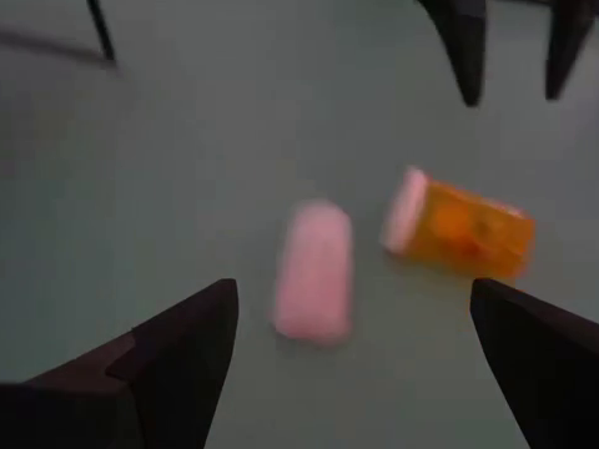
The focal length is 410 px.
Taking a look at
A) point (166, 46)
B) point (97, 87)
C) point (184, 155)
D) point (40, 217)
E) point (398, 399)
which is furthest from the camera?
point (166, 46)

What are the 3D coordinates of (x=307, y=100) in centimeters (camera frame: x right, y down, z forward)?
(0.6, -9.3, 30.5)

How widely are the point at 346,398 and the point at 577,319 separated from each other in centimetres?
12.4

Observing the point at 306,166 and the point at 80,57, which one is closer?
the point at 306,166

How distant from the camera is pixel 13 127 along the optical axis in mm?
267

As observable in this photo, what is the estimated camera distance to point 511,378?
0.086 meters

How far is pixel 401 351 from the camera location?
0.637 feet

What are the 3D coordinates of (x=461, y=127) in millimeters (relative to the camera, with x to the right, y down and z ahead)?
(122, -73, 299)

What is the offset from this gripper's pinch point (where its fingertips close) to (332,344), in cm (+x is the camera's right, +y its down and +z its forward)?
(0.1, 3.8, 8.5)

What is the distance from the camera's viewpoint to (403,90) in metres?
0.322

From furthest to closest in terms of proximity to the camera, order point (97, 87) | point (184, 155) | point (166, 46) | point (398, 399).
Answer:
point (166, 46), point (97, 87), point (184, 155), point (398, 399)

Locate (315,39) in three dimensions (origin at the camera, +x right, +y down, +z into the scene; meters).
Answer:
(0.014, -0.163, 0.356)

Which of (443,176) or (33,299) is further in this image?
(443,176)

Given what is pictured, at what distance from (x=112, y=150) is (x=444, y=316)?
0.223m

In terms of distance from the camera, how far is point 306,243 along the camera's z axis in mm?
191

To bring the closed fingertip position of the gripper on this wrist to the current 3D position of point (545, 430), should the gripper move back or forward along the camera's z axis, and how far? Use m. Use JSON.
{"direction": "back", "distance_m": 0.034}

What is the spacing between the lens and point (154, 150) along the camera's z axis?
26.4 centimetres

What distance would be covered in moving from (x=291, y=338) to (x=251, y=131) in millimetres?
149

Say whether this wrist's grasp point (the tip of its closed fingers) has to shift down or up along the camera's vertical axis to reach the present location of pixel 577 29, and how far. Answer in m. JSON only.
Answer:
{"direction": "up", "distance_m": 0.113}

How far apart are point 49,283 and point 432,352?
0.630 ft

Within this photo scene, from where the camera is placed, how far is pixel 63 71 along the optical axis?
305 millimetres

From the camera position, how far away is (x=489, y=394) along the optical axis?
18.4cm

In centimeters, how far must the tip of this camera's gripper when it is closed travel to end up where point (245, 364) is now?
9.8

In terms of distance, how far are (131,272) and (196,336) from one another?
0.145 meters

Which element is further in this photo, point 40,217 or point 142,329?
point 40,217

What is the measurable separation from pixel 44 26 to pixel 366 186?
295mm

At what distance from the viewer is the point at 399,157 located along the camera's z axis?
0.275 m
